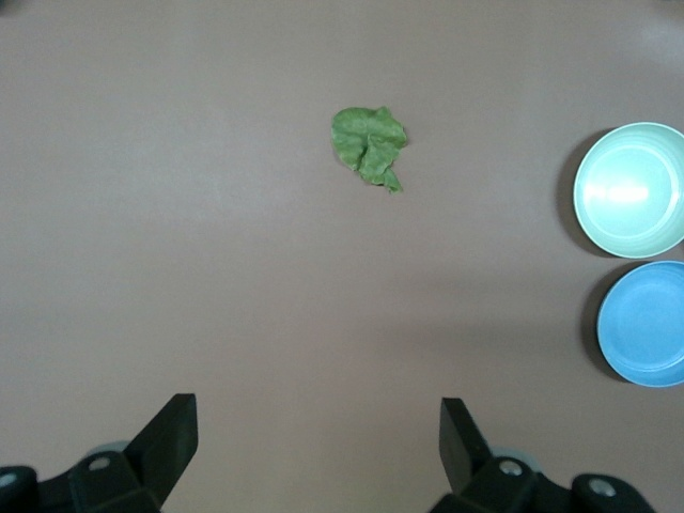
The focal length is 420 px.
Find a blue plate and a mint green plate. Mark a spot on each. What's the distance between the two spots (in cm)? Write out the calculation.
Blue plate: at (639, 328), depth: about 64.2 cm
Mint green plate: at (631, 175), depth: about 62.3 cm
Gap across the image: about 23.7 cm
Depth gap = 64.2 - 62.3 = 1.9 cm
Total distance = sqrt(gap across the image^2 + depth gap^2) = sqrt(23.7^2 + 1.9^2) = 23.8 cm
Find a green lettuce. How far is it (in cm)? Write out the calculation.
Location: (369, 139)
Edge pixels: (369, 109), (369, 182)
Size in the image = 182 - 109 = 73 px
Real size: about 10.5 cm
Distance = focal length * real size / size in the image = 420 * 10.5 / 73 = 60.4 cm
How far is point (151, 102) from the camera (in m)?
0.612
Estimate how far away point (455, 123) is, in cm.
62.0
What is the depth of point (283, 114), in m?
0.616
